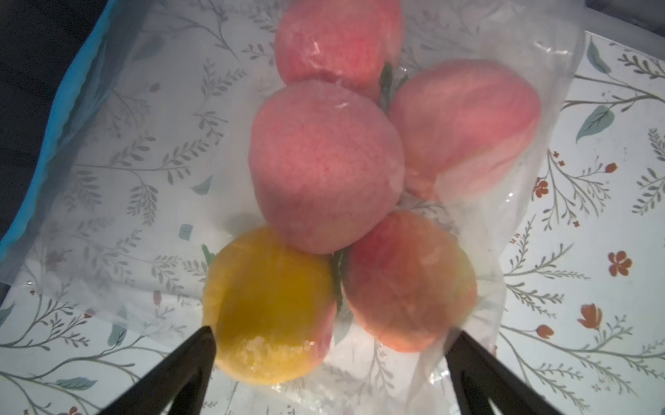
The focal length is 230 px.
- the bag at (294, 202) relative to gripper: left by 17 millimetres; up by 42 millimetres; forward by 33 millimetres
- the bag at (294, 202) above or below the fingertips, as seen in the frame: above
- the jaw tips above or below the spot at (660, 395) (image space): above
